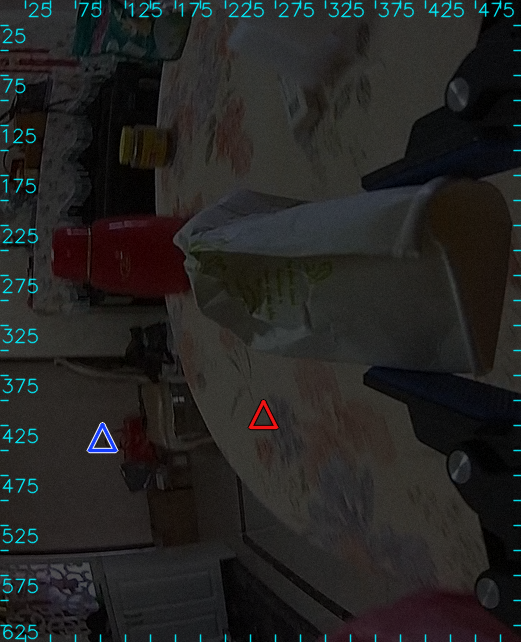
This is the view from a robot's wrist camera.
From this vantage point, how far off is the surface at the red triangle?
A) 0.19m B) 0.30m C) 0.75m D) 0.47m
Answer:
D)
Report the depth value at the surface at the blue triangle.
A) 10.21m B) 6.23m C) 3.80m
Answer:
C)
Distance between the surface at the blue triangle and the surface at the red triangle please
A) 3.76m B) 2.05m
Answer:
A)
